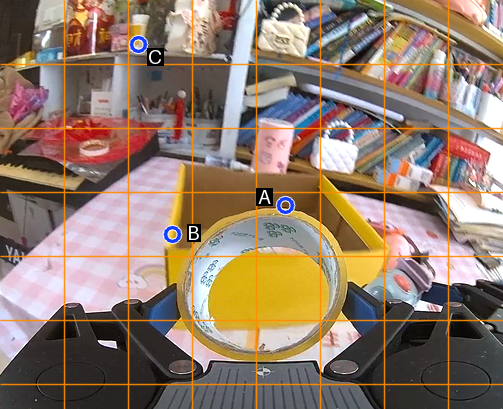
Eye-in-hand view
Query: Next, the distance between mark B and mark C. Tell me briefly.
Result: Somewhere around 74.1cm.
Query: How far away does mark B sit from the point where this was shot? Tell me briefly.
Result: Mark B sits about 25.4cm away.
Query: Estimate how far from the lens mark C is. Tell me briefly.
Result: Looks like 69.8cm.
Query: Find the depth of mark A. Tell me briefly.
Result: Roughly 46.9cm.
